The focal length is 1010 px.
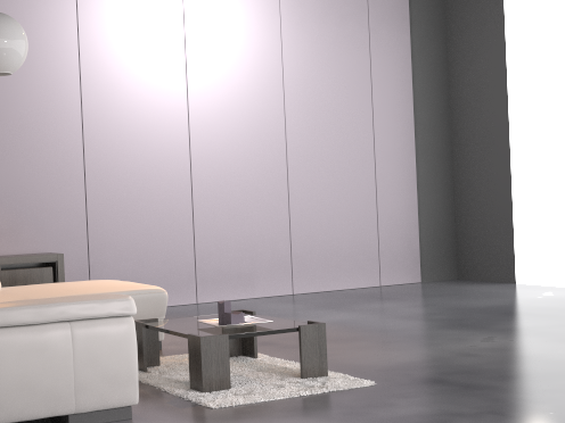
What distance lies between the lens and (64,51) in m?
8.49

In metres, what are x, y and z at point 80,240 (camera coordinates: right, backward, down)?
(-1.73, -8.54, 0.25)

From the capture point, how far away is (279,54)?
375 inches

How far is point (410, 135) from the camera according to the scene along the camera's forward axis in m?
10.3

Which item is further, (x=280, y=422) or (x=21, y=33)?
(x=21, y=33)

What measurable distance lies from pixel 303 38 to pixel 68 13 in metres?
2.32

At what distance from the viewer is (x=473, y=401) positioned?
175 inches

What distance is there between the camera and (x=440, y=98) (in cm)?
1048

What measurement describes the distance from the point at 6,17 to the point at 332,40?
558 centimetres

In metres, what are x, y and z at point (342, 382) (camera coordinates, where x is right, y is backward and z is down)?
(0.29, -4.92, 0.83)

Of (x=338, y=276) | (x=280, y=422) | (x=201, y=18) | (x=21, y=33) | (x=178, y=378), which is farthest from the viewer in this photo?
(x=338, y=276)

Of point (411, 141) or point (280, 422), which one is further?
point (411, 141)

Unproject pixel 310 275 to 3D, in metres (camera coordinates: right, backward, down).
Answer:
(0.26, -9.66, 0.61)

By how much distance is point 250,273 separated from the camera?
9344 millimetres

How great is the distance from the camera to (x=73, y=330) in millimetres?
4166

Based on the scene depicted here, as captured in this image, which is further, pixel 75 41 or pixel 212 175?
pixel 212 175

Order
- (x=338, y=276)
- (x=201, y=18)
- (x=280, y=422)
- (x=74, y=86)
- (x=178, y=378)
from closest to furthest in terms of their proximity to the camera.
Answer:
(x=280, y=422) → (x=178, y=378) → (x=74, y=86) → (x=201, y=18) → (x=338, y=276)

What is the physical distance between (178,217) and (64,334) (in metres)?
4.87

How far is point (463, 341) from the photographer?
6.20 metres

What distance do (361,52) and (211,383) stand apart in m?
5.81

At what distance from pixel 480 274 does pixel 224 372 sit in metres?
5.86

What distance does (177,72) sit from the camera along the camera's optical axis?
29.5 feet

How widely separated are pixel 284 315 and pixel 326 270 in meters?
1.88
